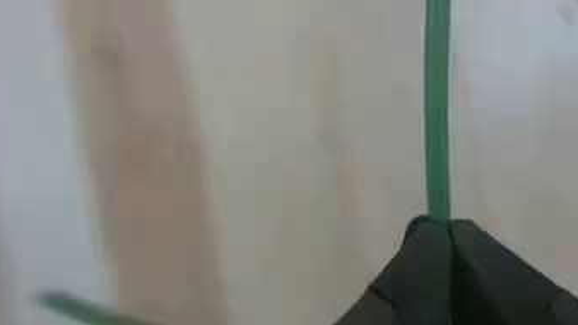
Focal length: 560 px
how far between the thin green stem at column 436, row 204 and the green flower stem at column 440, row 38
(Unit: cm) They're about 5.7 cm apart.
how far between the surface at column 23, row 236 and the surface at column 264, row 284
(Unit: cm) They're about 8.6 cm apart.
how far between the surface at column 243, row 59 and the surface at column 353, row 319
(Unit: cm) They're about 14.2 cm apart.
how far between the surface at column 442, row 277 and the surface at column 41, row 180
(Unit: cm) They're about 17.2 cm apart.
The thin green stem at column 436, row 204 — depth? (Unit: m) The depth is 0.182 m.
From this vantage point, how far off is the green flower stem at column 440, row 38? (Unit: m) About 0.183 m from the camera.
